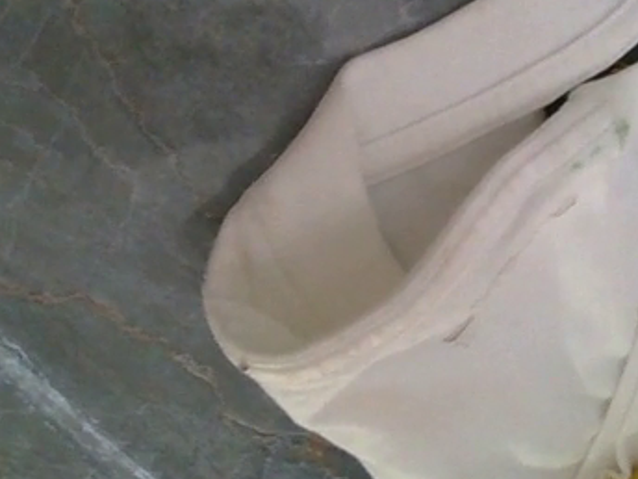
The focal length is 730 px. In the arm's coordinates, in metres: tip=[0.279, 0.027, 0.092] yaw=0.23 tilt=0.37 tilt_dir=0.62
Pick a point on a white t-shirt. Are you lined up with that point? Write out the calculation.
White t-shirt: at (499, 297)
Where the gripper would land: (228, 201)
Gap right in the picture ≈ 0.065 m
Gap up in the picture ≈ -0.033 m
Picture right, in the arm's axes = (cos(yaw), sin(yaw)) = (cos(0.23), sin(0.23)) = (0.974, 0.228)
Picture up, in the arm's axes = (-sin(yaw), cos(yaw)) = (-0.228, 0.974)
Move = gap right × picture right + gap up × picture up = 0.065 × (0.974, 0.228) + (-0.033) × (-0.228, 0.974) = (0.071, -0.017) m
Target = tip + move = (0.279, 0.027) + (0.071, -0.017) = (0.350, 0.010) m
Length of the move = √(0.071² + (-0.017)²) = 0.073 m
Lined up (within 0.02 m)? 0.073 ≥ 0.02, so no
